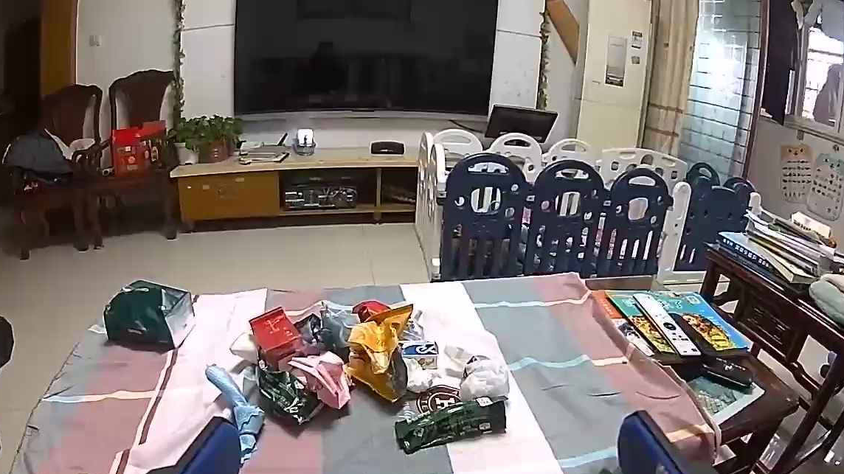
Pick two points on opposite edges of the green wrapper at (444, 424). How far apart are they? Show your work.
True size: about 14.6 cm
Edge pixels: (395, 436), (506, 410)
Size in the image = sqrt((506 - 395)^2 + (436 - 410)^2) = 114 px
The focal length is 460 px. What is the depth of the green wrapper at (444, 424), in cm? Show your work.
Distance from the camera = focal length * true size / size in the image = 460 * 14.6 / 114 = 58.9 cm
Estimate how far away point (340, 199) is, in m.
2.595
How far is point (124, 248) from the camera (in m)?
2.234
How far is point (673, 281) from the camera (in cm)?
209.6
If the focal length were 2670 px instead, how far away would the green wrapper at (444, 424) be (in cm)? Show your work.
Distance from the camera = focal length * true size / size in the image = 2670 * 14.6 / 114 = 341.9 cm
